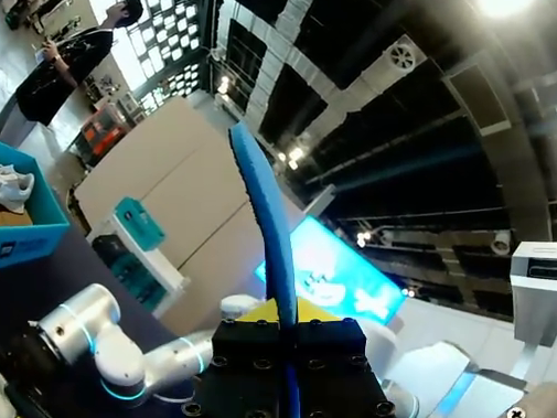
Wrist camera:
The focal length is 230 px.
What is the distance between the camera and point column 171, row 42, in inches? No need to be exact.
215

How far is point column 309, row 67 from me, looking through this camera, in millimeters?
4892

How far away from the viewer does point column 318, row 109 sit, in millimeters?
5774

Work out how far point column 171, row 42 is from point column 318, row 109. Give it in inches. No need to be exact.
206

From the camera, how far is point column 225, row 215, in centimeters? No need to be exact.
206

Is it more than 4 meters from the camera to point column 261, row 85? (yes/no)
yes

